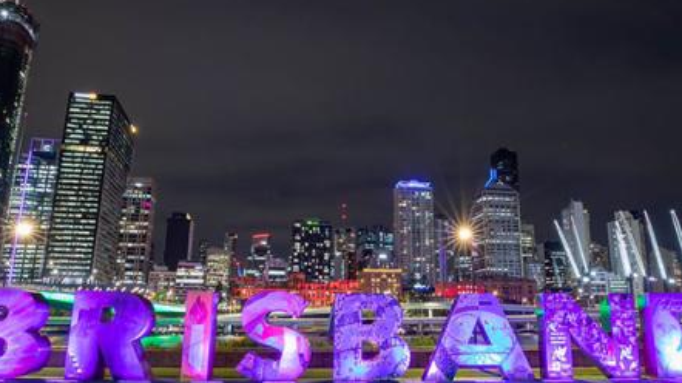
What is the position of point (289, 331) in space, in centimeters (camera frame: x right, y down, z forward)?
(-191, 554, 2051)

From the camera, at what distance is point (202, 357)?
21.0m

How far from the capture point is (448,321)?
20222 mm

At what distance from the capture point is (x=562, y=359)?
66.4ft

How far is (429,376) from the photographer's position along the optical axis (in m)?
19.9

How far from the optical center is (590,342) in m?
20.5

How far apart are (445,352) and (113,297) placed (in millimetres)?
12956

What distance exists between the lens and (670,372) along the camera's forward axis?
1999 cm

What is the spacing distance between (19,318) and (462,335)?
16.9m

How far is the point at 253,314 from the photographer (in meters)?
20.2

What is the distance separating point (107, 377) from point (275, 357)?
710cm

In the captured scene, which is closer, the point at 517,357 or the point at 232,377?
the point at 517,357

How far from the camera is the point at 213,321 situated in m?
21.6

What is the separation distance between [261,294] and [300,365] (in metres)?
3.13

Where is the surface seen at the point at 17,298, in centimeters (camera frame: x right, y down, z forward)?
(-1216, 418, 2098)

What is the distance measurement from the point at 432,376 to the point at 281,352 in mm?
5932

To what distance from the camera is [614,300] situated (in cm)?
2135

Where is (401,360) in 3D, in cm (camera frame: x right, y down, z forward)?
(244, 660, 1988)

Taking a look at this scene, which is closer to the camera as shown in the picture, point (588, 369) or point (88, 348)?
point (88, 348)

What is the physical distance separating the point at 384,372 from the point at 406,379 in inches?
124
